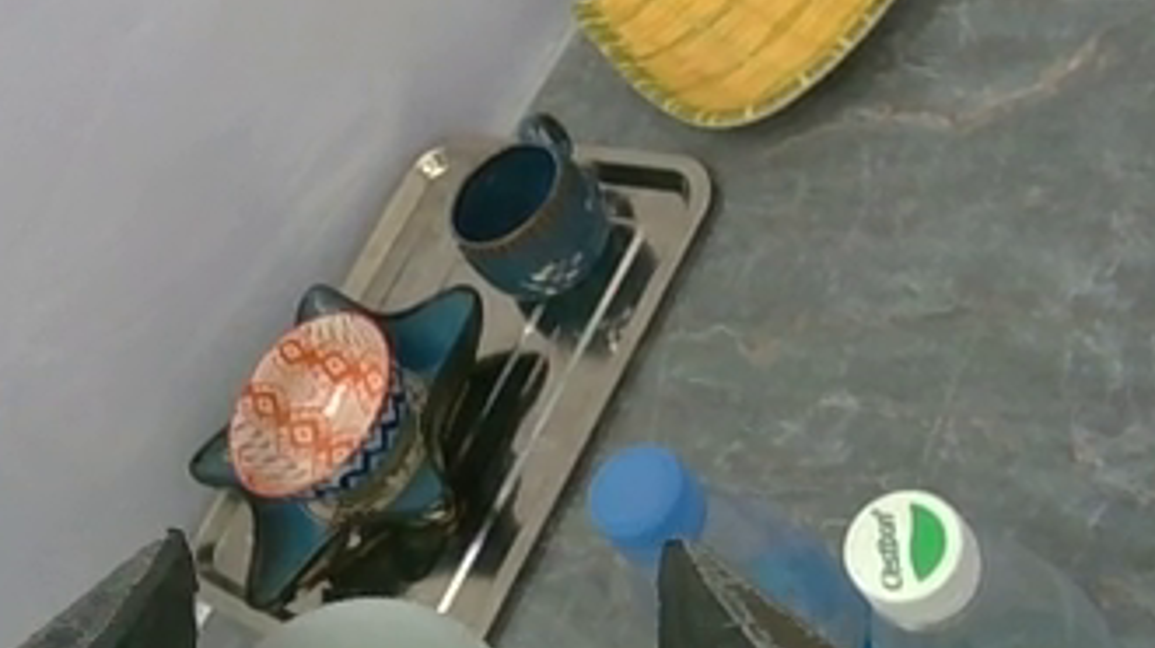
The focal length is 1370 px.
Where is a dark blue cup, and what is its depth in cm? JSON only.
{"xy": [533, 229], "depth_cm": 75.3}
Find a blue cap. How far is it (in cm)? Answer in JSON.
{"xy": [649, 502], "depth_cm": 41.6}
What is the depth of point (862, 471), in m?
0.631
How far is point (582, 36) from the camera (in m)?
0.915
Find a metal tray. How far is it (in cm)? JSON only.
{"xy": [547, 362], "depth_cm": 78.1}
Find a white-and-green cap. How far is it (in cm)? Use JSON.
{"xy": [908, 551], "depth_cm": 35.0}
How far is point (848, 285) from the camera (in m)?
0.687
